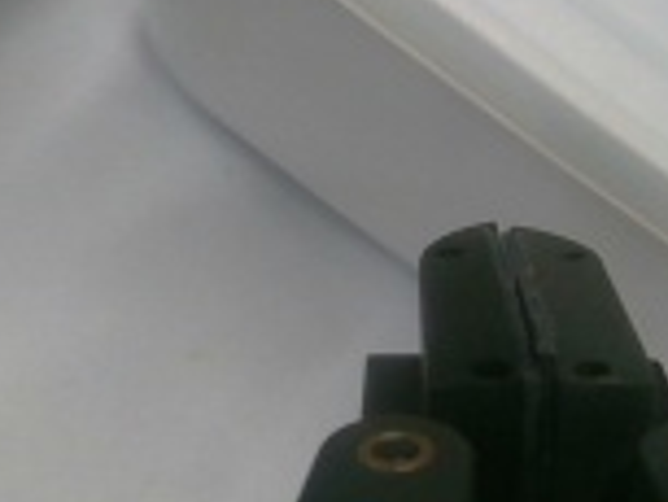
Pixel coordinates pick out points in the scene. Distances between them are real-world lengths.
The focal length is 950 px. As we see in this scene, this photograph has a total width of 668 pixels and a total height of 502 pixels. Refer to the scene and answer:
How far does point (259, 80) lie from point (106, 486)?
6.1cm

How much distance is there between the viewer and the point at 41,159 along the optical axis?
152 mm

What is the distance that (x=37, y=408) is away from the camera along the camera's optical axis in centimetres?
13.7

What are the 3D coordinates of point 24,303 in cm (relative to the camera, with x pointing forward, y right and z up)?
(14.3, -4.4, -0.8)

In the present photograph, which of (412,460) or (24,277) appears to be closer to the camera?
(412,460)

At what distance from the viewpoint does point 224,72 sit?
0.472 ft

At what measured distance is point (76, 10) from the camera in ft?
0.54

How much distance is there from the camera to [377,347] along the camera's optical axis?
151mm

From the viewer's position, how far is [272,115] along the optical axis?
14.4cm

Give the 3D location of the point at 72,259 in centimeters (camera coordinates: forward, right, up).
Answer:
(14.7, -3.9, -0.2)

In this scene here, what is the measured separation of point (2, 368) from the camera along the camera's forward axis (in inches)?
5.46

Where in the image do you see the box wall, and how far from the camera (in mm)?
(386, 154), 128 mm

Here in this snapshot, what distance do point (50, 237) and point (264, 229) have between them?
32mm

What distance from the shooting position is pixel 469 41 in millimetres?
97

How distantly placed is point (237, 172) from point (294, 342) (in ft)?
0.10

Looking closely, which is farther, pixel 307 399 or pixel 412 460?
pixel 307 399
